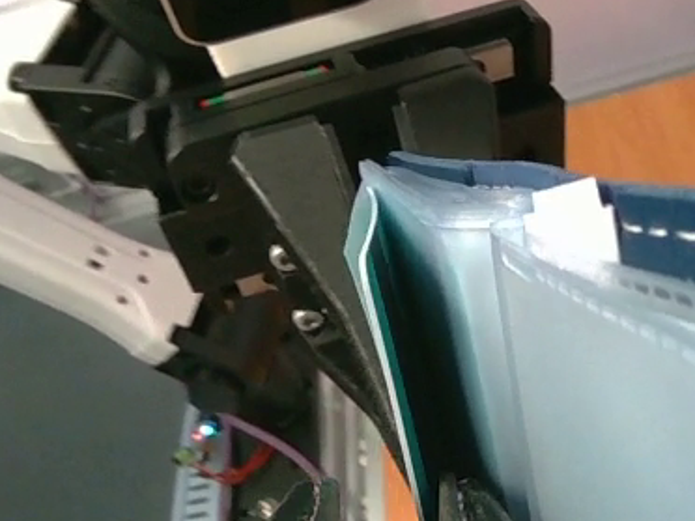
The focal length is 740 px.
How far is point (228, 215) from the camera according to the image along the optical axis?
175 millimetres

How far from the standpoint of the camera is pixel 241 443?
57.6 centimetres

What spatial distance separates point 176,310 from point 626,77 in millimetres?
485

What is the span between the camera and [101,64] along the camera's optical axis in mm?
276

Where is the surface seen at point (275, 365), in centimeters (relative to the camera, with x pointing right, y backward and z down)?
(-5.2, -54.0, 7.6)

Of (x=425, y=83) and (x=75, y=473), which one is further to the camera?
(x=75, y=473)

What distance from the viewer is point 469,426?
9.5cm

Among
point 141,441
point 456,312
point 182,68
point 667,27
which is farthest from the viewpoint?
point 667,27

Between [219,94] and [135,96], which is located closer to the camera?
[219,94]

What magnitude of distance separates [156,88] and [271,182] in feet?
0.443

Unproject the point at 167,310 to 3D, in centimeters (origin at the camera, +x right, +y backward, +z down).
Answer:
(-11.2, -46.3, 3.1)

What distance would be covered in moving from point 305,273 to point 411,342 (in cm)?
4.1

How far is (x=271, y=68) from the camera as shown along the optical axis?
175 mm

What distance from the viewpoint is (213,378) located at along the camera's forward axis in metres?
0.482

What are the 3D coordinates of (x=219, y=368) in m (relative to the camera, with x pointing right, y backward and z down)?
(-0.081, -0.474, 0.069)

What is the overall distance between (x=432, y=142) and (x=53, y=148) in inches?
7.91

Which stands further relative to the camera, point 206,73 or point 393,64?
point 206,73

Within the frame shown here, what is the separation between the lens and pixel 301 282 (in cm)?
16.6

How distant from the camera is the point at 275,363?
540mm

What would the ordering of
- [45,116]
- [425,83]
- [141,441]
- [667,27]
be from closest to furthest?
[425,83]
[45,116]
[141,441]
[667,27]

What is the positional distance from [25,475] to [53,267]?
306mm

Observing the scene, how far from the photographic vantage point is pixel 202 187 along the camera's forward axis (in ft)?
0.547

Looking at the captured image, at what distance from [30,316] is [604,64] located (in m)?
0.635
